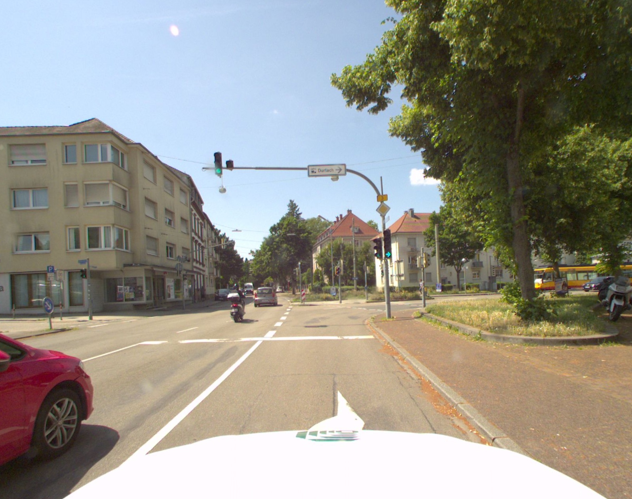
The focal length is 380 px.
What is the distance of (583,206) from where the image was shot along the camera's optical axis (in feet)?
47.0

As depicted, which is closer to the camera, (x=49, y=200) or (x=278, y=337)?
(x=278, y=337)

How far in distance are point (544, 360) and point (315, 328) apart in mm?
7574

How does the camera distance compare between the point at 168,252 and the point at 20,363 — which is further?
the point at 168,252

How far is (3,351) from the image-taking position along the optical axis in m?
3.00

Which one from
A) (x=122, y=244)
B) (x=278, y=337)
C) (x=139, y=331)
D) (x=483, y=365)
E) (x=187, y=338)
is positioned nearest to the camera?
(x=483, y=365)

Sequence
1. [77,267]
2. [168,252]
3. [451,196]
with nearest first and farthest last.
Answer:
[451,196]
[77,267]
[168,252]

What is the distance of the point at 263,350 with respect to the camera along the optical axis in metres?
8.62

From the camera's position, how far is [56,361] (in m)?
3.64

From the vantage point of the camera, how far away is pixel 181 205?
3925 cm

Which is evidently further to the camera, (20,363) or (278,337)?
(278,337)

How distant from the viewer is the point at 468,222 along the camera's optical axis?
1685cm

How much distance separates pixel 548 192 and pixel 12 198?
105ft

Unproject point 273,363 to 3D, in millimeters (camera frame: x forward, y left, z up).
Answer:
(7273, 818, -2192)

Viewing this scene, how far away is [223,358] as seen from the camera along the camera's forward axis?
25.8 feet

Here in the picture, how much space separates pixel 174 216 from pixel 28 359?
35.7 meters

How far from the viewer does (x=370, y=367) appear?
6.68 meters

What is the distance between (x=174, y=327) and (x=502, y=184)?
1214 cm

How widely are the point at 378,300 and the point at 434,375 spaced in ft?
82.5

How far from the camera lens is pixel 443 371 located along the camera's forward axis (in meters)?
5.96

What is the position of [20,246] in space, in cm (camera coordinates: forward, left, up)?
(2685, 2031, 12)

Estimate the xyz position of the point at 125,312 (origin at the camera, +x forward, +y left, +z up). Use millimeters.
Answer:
(26591, 13211, -4349)

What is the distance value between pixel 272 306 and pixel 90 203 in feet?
46.7
